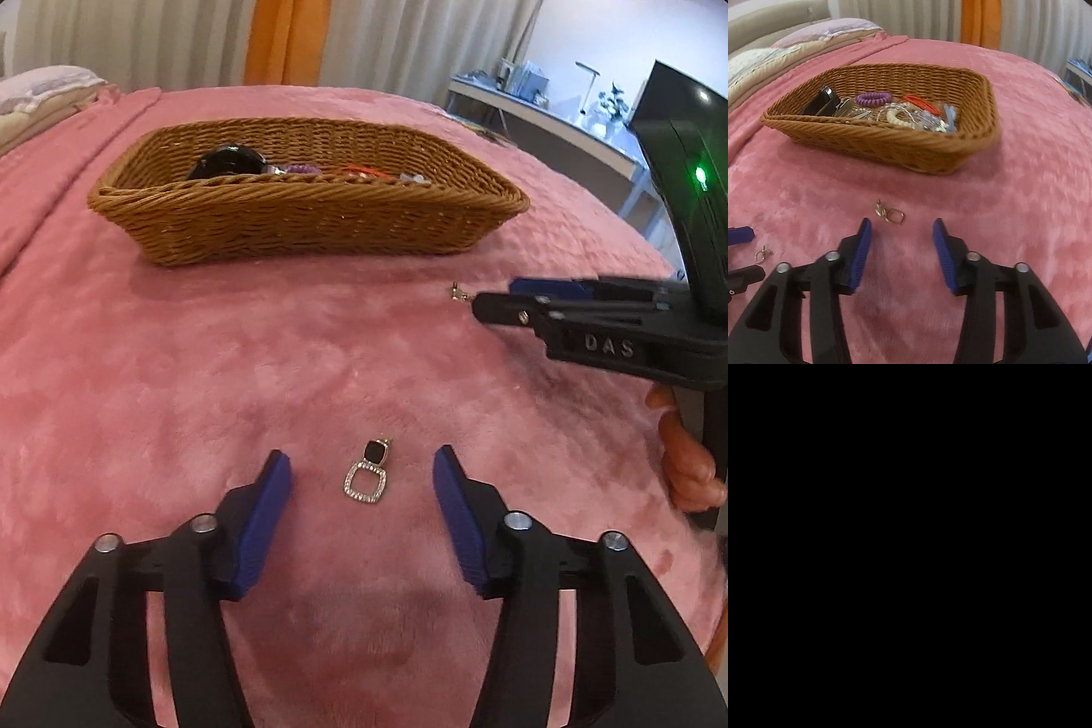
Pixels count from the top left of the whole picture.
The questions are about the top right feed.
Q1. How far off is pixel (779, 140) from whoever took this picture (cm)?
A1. About 21.4 cm.

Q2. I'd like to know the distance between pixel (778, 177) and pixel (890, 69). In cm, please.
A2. It comes to 22.8 cm.

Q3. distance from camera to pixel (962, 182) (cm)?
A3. Somewhere near 15.3 cm.

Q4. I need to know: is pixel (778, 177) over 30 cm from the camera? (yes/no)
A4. no

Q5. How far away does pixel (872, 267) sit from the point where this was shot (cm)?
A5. Somewhere near 11.0 cm.

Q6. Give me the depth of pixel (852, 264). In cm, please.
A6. 7.4 cm, roughly.

